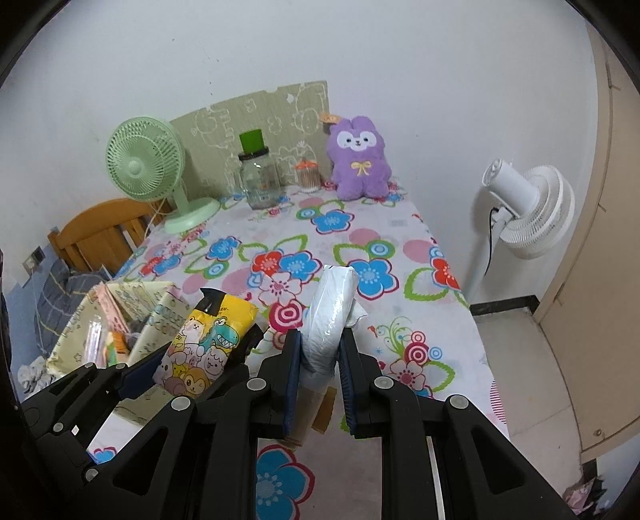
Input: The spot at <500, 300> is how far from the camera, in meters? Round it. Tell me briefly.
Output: The spot at <500, 300> lies at roughly 0.98 meters from the camera.
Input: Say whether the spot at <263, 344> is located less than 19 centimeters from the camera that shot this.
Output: no
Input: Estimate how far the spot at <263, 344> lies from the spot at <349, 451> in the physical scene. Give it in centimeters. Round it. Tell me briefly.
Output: The distance of the spot at <349, 451> from the spot at <263, 344> is about 16 centimeters.
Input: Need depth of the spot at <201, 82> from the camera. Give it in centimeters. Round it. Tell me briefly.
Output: From the lens, the spot at <201, 82> is about 46 centimeters away.
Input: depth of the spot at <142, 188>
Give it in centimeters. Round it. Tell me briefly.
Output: The depth of the spot at <142, 188> is 43 centimeters.
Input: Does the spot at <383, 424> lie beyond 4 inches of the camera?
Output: no
